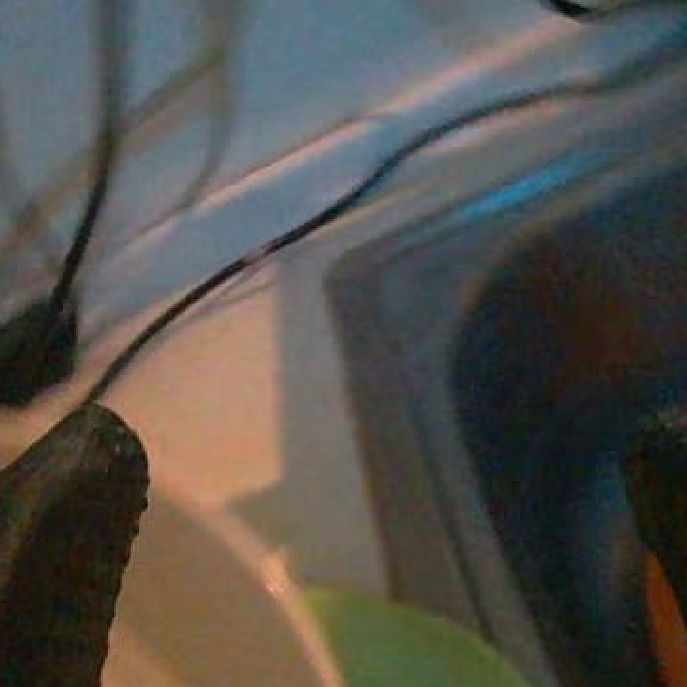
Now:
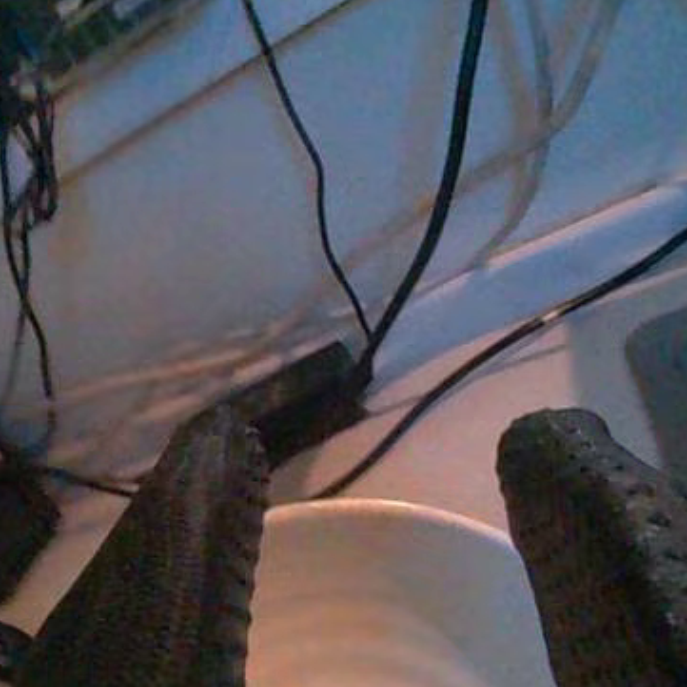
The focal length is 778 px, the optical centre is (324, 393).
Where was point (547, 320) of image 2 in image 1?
[255, 258]
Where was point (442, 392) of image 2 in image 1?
[155, 339]
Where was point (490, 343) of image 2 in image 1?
[202, 286]
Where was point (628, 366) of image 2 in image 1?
[327, 297]
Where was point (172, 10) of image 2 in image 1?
out of view
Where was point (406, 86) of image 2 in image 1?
[79, 6]
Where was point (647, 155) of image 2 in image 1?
[338, 88]
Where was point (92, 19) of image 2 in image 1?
out of view
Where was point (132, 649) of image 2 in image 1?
on the gripper
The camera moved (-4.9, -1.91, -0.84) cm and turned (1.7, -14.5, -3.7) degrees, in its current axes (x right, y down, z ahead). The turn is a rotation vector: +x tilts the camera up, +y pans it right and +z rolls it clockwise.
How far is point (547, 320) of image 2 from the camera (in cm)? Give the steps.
In image 1: (255, 258)
Lens distortion: small
Without the rotation = (255, 258) rotated by (-1.7, 14.5, 3.7) degrees = (461, 283)
Shift in x = 461 − 547 = -86 px
Pixels from centre = 461 − 324 = 137 px
Depth = (focal length × move right − pixels from centre × move ahead) / shift = (778 × (-4.9) − 137 × (-0.84)) / (-86) = (-3812.2 − (-115.08)) / (-86) = -3697.12 / (-86) = 43.0 cm
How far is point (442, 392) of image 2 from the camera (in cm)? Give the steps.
In image 1: (155, 339)
Lens distortion: small
Without the rotation = (155, 339) rotated by (-1.7, 14.5, 3.7) degrees = (357, 359)
Shift in x = 357 − 442 = -85 px
Pixels from centre = 357 − 324 = 33 px
Depth = (focal length × move right − pixels from centre × move ahead) / shift = (778 × (-4.9) − 33 × (-0.84)) / (-85) = (-3812.2 − (-27.72)) / (-85) = -3784.48 / (-85) = 44.5 cm
